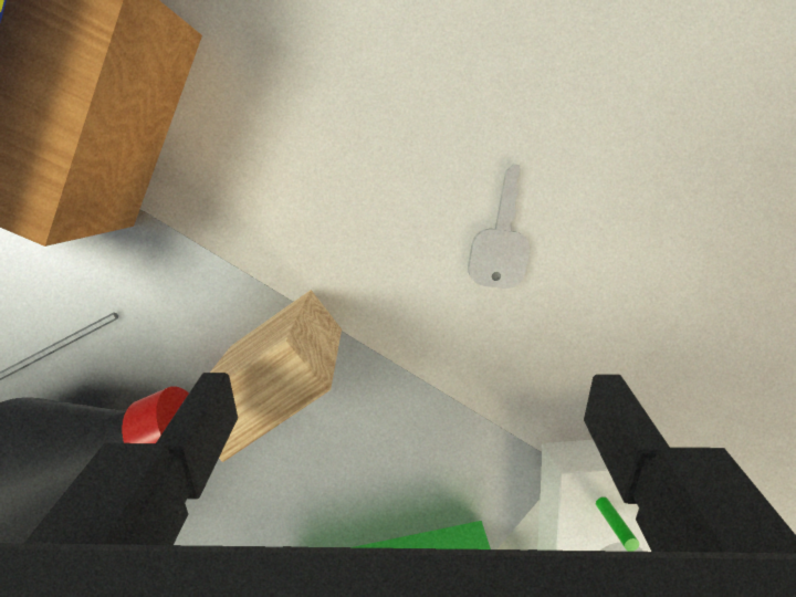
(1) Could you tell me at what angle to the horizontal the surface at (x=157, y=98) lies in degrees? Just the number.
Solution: 90
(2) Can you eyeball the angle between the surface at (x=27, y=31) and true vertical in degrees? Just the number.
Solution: 90
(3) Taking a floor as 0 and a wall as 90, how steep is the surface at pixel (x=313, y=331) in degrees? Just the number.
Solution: 90
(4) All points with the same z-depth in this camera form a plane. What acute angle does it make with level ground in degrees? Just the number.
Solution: 16
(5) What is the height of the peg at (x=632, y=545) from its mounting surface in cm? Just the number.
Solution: 2.4
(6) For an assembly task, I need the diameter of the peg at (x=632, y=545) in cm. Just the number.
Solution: 0.6
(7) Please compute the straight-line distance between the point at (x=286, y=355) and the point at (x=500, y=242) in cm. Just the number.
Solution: 10.0
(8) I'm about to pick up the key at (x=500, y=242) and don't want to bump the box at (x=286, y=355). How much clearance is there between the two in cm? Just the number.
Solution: 5.9
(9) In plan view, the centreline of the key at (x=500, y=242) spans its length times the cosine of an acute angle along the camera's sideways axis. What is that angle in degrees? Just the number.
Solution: 83
